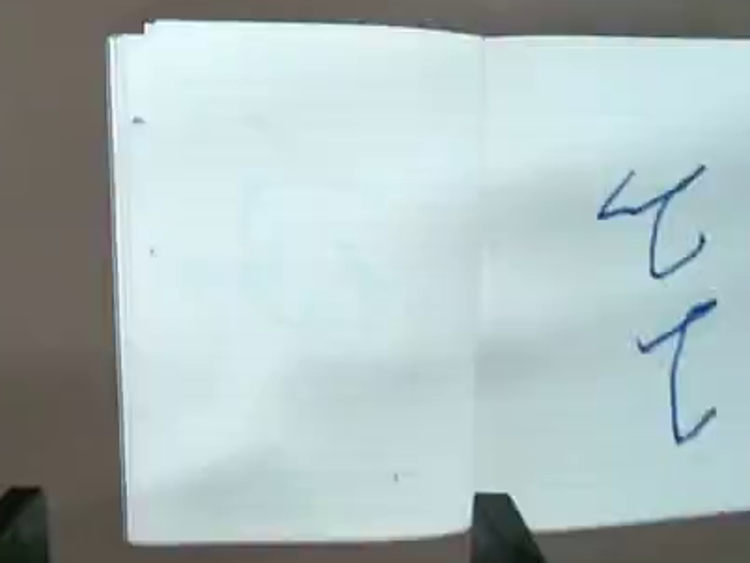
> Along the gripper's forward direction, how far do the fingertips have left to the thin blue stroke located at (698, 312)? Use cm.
Still 16.5 cm.
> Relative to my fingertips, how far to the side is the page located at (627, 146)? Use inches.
My estimate is 5.7 in to the right.
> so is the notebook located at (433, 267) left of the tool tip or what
nope
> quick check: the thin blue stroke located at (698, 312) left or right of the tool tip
Right, I think.
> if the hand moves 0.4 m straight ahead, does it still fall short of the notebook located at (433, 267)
nope
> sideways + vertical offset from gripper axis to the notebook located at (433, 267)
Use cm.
Go 6.1 cm to the right and 3.2 cm up.
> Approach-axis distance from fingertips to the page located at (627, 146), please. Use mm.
Approx. 164 mm.
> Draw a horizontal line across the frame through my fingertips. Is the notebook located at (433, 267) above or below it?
In the frame, the notebook located at (433, 267) is above the fingertips.
